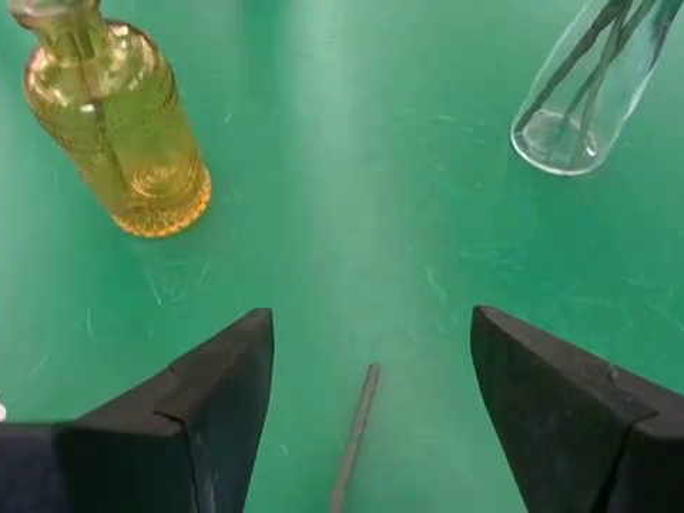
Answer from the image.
I need to know: is the spot at [130, 220] over 16 centimetres from the camera? Reply YES or NO.

YES.

Which is closer to where the photo was taken from, the spot at [455, 81] or the spot at [84, 83]?

The spot at [84, 83].

Which is the more faraway one, the spot at [151, 416] or the spot at [396, 398]?

The spot at [396, 398].

Which object, the spot at [61, 224] or the yellow vase at [121, 131], has more distance to the camera?

The spot at [61, 224].

Compute the depth of the loose stem at [356, 433] in camera coordinates. Say it as you would aloud.

Twenty-one centimetres.

How far from the camera would you say the spot at [252, 245] is? Say it as you would aloud.

Twenty-six centimetres.

